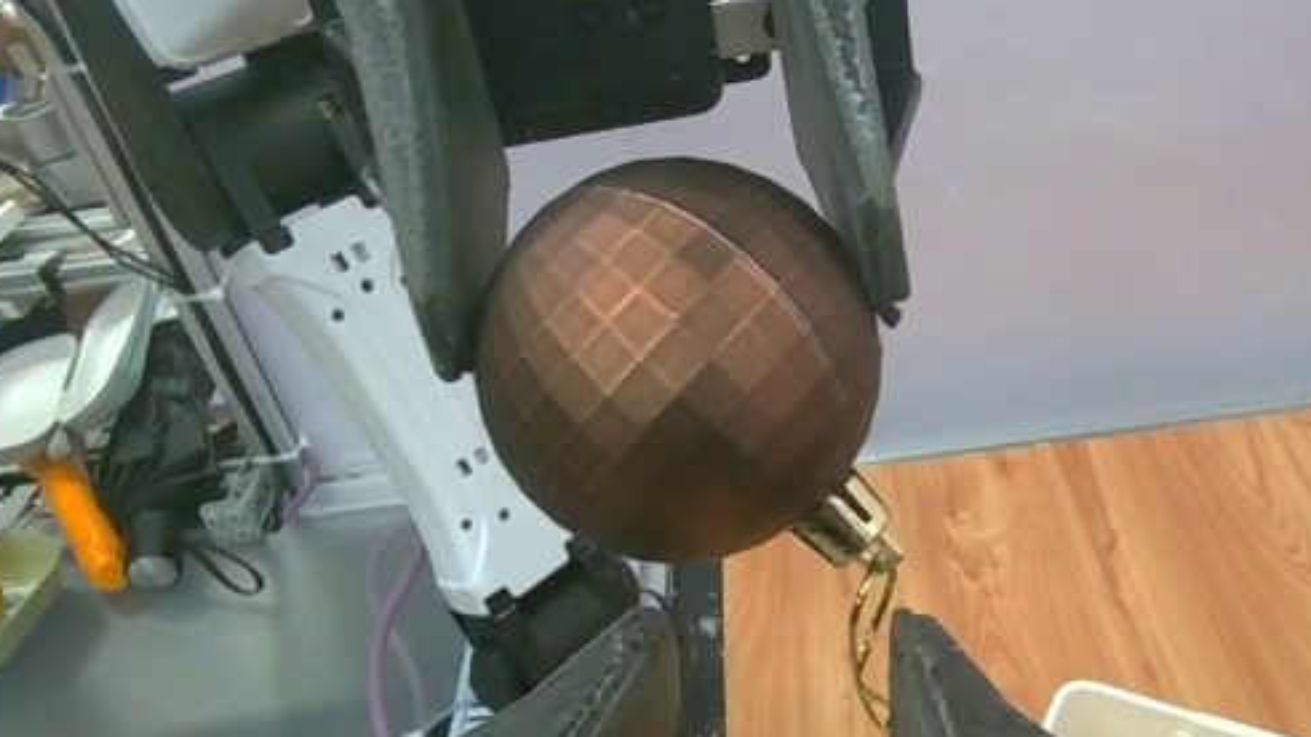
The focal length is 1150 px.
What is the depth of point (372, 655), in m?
0.750
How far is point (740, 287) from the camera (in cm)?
11.9
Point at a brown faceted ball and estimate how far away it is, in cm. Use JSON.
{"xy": [682, 348], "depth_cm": 11.8}
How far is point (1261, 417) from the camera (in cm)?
84.7
